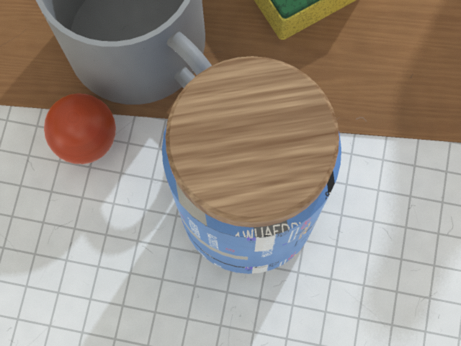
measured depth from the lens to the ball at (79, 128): 445 millimeters
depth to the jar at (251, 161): 329 millimeters
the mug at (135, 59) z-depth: 425 millimeters
